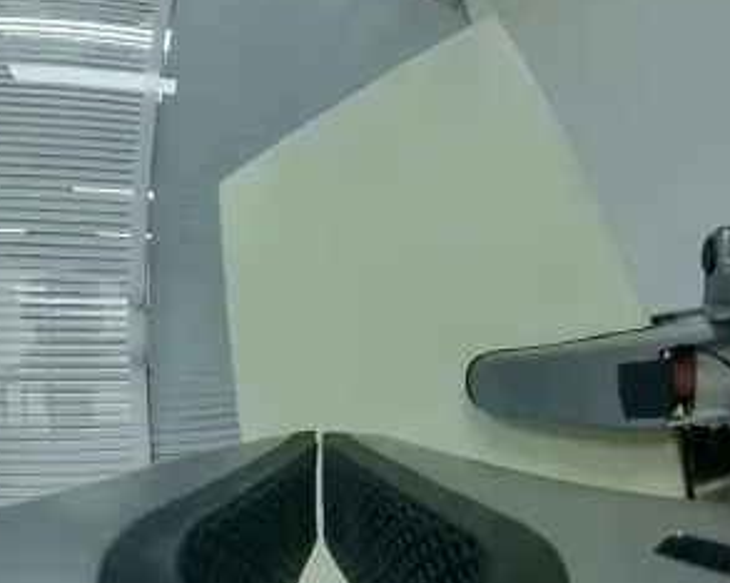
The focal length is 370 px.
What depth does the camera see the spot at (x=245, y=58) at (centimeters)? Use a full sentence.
In this image, the depth of the spot at (x=245, y=58) is roughly 78.4 cm.

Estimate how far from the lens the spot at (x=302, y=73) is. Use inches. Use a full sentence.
The camera is separated from the spot at (x=302, y=73) by 33.9 in.

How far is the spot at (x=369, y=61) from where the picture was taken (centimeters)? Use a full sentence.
In camera coordinates, the spot at (x=369, y=61) has a depth of 97.3 cm.

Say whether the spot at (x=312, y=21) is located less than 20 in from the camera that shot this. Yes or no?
no

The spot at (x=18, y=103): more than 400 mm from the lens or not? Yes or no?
yes

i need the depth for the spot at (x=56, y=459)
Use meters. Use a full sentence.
The range from the camera to the spot at (x=56, y=459) is 0.553 m.

